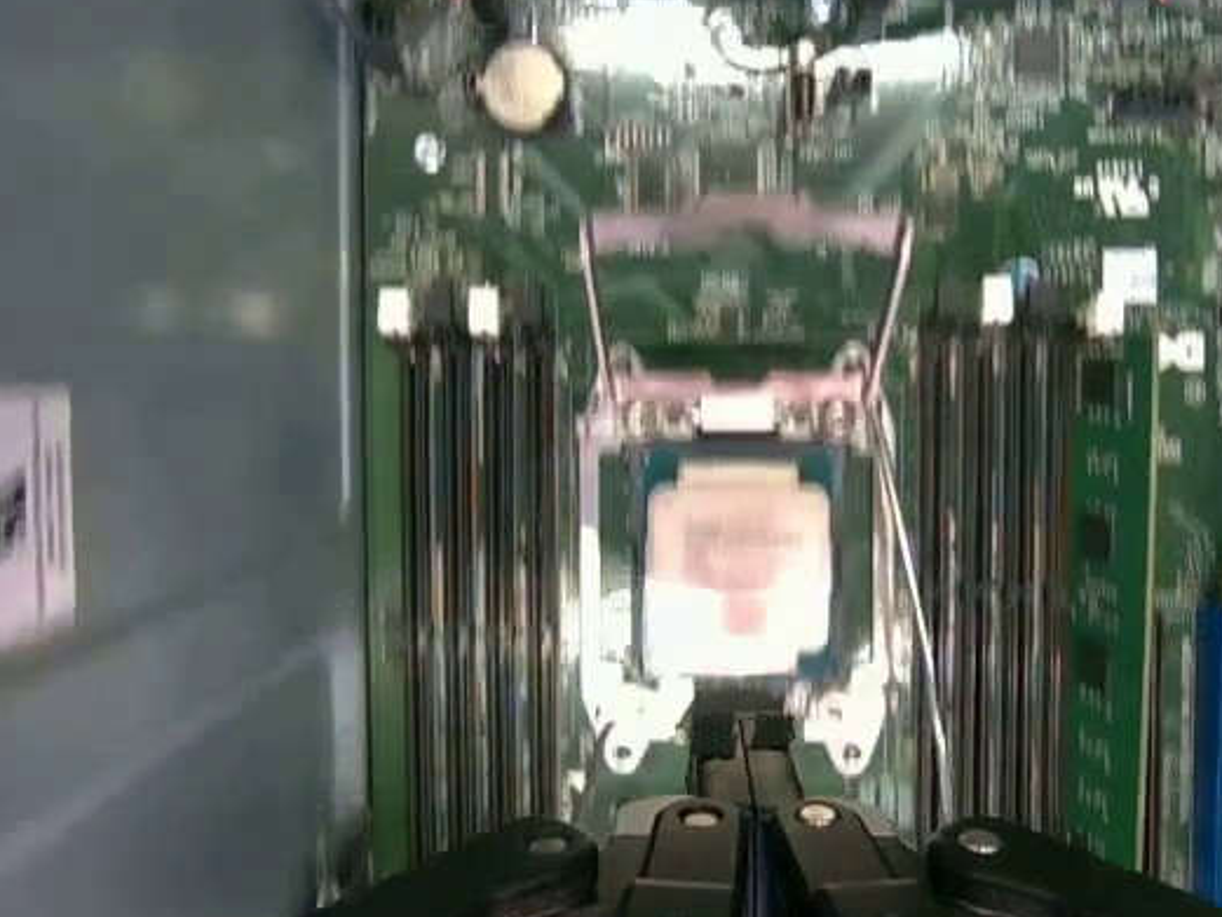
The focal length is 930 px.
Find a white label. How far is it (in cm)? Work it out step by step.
Position in the image: (26, 545)
Endpoints: (24, 387), (28, 643)
Apparent span = sqrt((28 - 24)**2 + (643 - 387)**2) = 256 px
Actual span ~ 3.3 cm
Depth = focal length * actual span / apparent span = 930 * 3.3 / 256 = 12.0 cm
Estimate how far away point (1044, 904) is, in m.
0.10
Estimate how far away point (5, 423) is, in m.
0.11
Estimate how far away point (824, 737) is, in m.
0.22
